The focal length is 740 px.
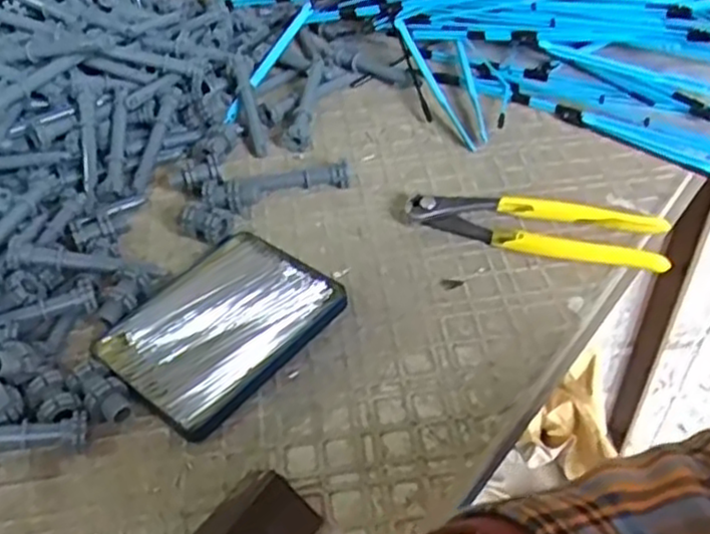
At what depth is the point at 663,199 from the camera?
1.664 feet

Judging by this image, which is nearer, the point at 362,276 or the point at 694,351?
the point at 362,276

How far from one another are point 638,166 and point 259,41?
330 mm

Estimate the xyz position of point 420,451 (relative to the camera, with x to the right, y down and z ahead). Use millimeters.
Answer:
(34, 95, 384)

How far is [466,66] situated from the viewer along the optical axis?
60.2cm

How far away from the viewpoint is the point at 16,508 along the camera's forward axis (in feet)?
1.228

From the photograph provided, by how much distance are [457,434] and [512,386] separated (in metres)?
0.043

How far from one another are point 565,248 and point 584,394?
49.5cm

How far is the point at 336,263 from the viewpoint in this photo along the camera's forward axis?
1.590 feet

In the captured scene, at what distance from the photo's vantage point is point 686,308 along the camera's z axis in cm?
88.0

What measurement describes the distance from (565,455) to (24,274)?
2.212 ft

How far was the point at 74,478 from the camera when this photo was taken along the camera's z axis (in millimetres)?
385

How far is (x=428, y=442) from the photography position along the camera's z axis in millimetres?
388

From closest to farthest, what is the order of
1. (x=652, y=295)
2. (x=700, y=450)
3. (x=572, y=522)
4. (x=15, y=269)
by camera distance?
1. (x=572, y=522)
2. (x=700, y=450)
3. (x=15, y=269)
4. (x=652, y=295)

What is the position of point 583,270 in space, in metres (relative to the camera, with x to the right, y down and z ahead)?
(0.142, 0.002, 0.462)

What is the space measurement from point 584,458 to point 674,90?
0.487m

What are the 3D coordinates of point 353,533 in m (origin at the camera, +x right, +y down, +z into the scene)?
(-0.001, 0.127, 0.356)

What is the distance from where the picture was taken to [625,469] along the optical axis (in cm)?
24.7

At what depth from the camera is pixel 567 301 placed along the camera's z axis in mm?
449

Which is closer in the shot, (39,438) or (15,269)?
(39,438)

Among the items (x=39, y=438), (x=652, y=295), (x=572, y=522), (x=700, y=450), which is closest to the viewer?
(x=572, y=522)

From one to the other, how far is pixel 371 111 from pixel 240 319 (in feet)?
0.763

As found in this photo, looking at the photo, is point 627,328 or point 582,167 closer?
point 582,167
